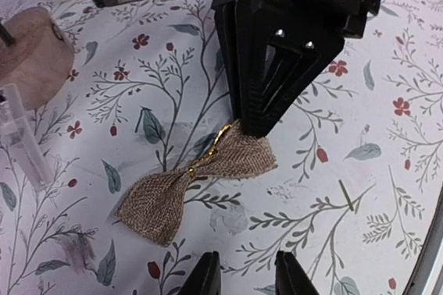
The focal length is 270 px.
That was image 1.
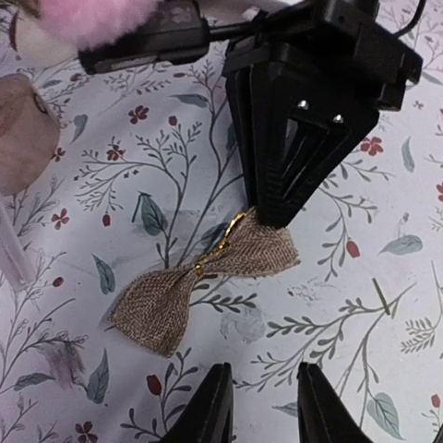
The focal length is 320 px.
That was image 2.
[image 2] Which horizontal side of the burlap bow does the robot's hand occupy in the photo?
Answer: Right.
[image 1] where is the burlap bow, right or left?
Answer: Left.
